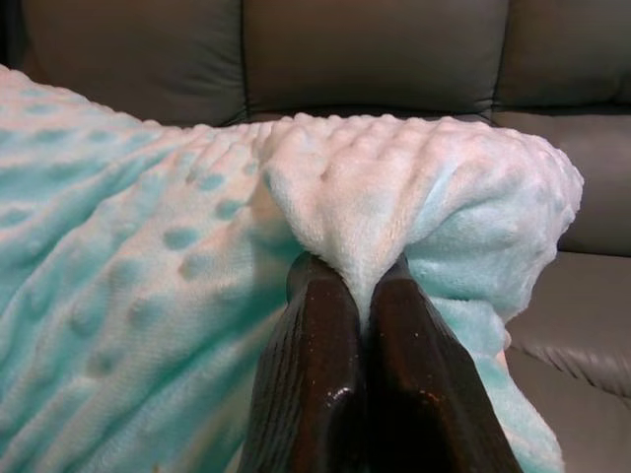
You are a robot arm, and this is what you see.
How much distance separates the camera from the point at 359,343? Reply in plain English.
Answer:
The point at 359,343 sits about 2.5 in away.
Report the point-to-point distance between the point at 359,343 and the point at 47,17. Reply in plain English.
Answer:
The distance is about 47.3 in.
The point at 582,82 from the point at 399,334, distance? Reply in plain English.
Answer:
I'd say 38.5 in.
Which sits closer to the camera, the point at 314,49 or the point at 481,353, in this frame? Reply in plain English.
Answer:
I'd say the point at 481,353.
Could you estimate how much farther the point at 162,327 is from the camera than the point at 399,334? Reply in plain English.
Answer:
1.5 in farther.
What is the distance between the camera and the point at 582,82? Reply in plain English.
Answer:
I'd estimate 32.3 in.
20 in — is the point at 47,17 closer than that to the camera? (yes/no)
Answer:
No
